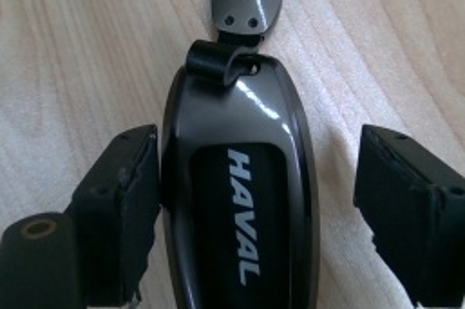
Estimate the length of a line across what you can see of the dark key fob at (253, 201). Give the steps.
Real span ≈ 3.5 cm
Edge pixels: (163, 207), (314, 198)
Apparent span = √((314 − 163)² + (207 − 198)²) = 151 px
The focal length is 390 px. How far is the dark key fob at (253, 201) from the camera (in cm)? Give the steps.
Depth = focal length × real span ÷ apparent span = 390 × 3.5 ÷ 151 = 9.0 cm
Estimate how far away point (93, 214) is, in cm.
6.6
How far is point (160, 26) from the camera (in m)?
0.122
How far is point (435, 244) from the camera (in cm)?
6.9
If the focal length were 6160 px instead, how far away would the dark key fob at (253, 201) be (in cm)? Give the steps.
Depth = focal length × real span ÷ apparent span = 6160 × 3.5 ÷ 151 = 142.8 cm
